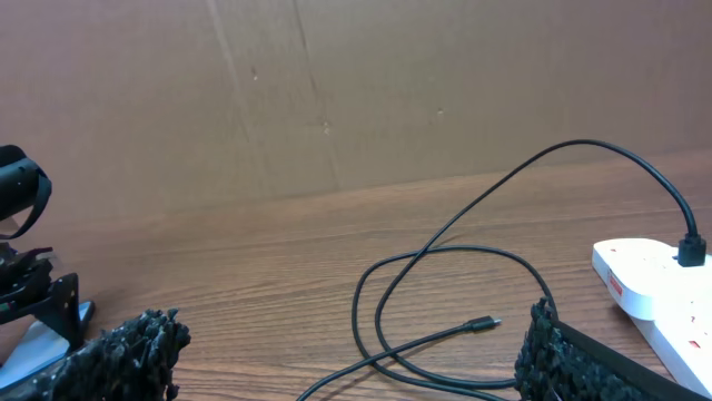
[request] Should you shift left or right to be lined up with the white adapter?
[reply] Right, that's it.
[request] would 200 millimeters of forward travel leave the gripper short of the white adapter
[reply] no
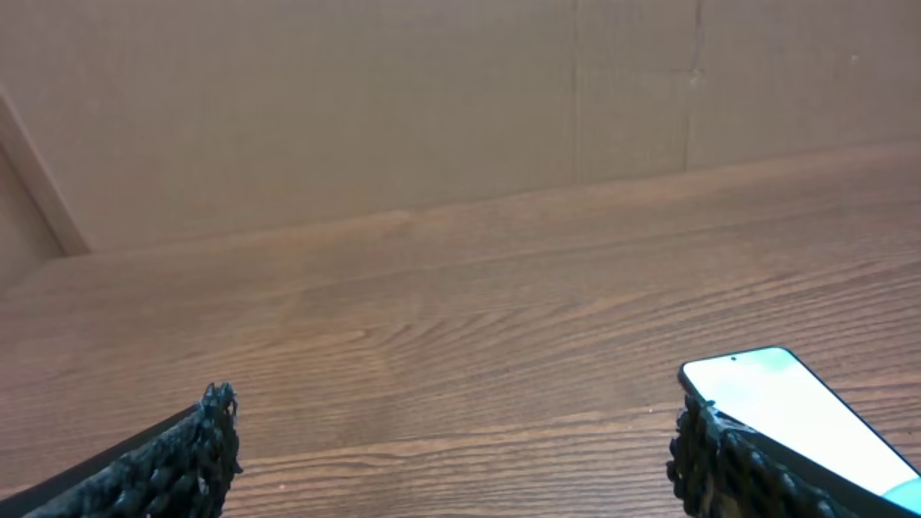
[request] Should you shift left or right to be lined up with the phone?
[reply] Right, that's it.
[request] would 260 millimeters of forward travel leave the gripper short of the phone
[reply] no
